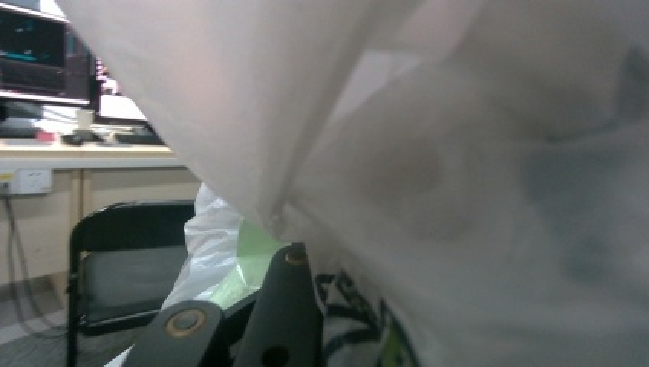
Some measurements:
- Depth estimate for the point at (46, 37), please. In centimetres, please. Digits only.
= 135.2
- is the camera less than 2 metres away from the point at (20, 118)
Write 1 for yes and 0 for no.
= 1
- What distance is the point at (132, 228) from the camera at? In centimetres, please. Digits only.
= 85.0
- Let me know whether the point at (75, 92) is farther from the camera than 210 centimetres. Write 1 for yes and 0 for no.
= 0
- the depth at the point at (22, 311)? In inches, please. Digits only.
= 49.7
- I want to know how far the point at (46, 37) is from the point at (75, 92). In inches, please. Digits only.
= 8.9
